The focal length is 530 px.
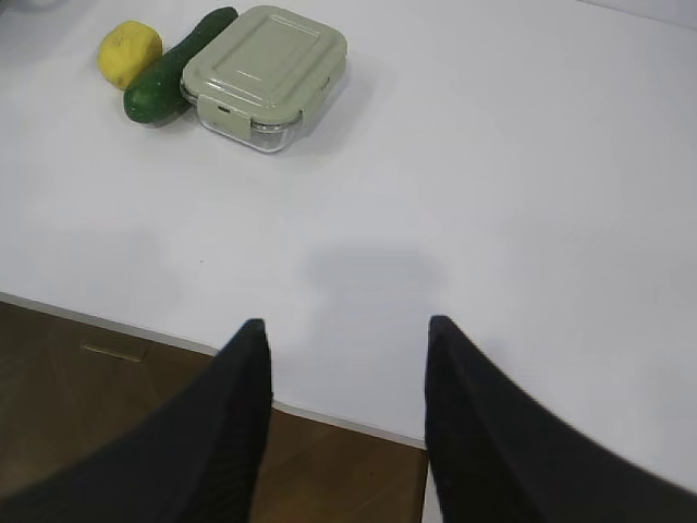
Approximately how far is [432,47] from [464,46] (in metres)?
0.038

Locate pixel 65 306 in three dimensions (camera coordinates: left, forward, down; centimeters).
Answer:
(18.9, 35.8, 4.3)

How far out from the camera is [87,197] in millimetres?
412

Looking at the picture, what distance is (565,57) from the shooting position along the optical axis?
60.5 centimetres

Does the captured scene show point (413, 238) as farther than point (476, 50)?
No

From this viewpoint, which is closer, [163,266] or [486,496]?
[486,496]

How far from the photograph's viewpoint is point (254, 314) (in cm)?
37.2

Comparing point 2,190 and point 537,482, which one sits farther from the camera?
point 2,190

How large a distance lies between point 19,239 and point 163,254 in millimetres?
101

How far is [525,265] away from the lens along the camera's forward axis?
42.7cm

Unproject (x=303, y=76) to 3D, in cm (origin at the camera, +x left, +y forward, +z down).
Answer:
(3.9, 43.5, -13.4)

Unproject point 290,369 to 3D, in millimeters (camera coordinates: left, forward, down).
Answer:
(40, 352, 84)

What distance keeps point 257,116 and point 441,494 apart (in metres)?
0.348

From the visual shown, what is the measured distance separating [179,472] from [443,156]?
0.448 meters

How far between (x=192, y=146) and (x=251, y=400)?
0.395m

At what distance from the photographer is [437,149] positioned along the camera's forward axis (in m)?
0.492

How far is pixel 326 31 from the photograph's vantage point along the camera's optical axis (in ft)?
1.550

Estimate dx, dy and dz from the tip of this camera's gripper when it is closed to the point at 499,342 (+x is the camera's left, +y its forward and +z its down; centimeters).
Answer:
(-10.7, 26.2, 4.7)

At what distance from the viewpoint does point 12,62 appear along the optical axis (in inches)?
19.22

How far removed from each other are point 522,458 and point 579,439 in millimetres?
11

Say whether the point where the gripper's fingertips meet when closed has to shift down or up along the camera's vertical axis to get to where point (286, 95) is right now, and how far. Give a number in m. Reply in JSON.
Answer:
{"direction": "up", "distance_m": 0.140}

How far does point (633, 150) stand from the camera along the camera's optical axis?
20.66 inches

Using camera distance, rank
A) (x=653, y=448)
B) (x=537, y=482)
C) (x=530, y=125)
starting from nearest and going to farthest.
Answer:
1. (x=537, y=482)
2. (x=653, y=448)
3. (x=530, y=125)

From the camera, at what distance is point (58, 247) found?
383 millimetres

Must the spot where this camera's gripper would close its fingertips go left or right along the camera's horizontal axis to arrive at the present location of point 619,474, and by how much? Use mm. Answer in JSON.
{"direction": "right", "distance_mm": 33}

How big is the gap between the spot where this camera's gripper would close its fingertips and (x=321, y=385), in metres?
0.238

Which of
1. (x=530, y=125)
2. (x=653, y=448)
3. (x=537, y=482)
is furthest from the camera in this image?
(x=530, y=125)
